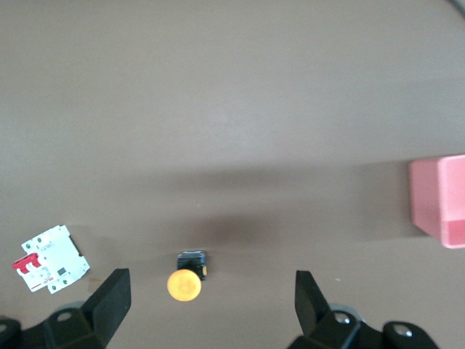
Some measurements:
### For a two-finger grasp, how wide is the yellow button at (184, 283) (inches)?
My estimate is 1.6 inches.

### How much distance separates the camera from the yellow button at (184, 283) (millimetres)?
It's about 332 millimetres away.

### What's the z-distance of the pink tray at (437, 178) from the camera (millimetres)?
335 millimetres or so.

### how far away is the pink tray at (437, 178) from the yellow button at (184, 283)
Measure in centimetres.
Straight line: 32.7 centimetres.

